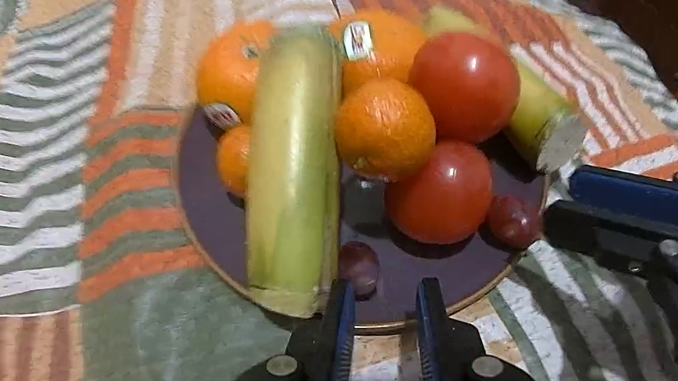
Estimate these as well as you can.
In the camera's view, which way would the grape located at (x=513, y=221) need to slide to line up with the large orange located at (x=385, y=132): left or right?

left

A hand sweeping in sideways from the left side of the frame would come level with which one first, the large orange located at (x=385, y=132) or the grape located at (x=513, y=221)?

the large orange

